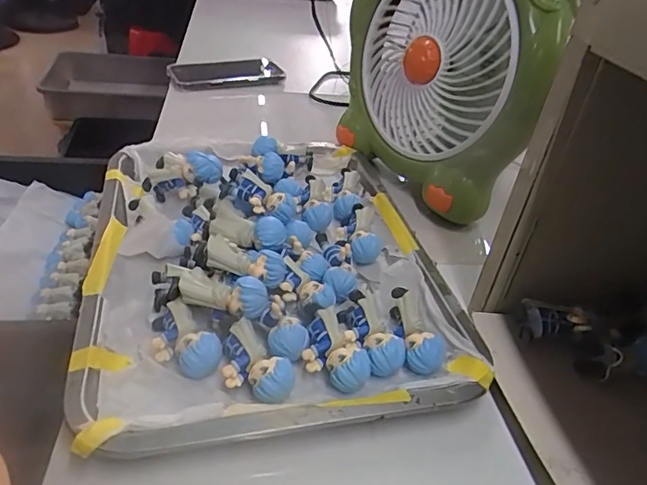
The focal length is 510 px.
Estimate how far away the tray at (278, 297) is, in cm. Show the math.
Edge pixels: (65, 380), (494, 377)
Actual span ≈ 33.8 cm
Apparent span = √((494 − 65)² + (380 − 377)²) = 429 px
Depth = focal length × actual span / apparent span = 510 × 33.8 / 429 = 40.2 cm
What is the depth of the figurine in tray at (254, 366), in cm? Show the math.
Edge pixels: (241, 318), (281, 403)
Actual span ≈ 5.8 cm
Apparent span = √((281 − 241)² + (403 − 318)²) = 94 px
Depth = focal length × actual span / apparent span = 510 × 5.8 / 94 = 31.5 cm
